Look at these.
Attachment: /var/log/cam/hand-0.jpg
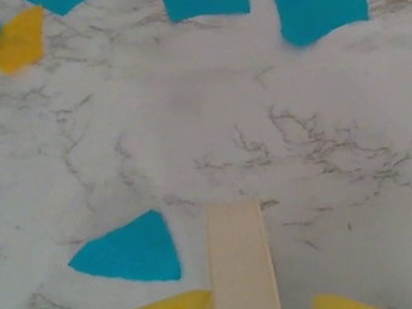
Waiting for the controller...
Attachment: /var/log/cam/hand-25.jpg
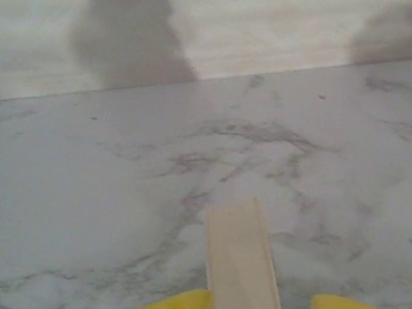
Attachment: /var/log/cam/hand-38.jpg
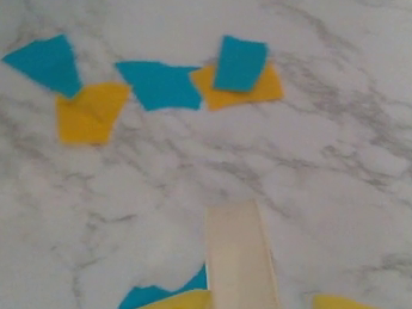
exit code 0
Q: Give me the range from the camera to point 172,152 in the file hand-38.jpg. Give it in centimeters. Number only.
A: 33.3
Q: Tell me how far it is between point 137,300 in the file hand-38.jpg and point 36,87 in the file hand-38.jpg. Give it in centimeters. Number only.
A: 16.9
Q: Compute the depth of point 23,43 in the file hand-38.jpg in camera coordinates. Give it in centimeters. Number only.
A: 36.9
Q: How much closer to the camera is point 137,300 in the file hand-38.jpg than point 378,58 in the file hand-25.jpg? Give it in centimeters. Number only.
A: 5.5
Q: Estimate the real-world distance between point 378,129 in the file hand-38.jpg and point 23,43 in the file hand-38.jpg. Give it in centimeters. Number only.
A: 27.9
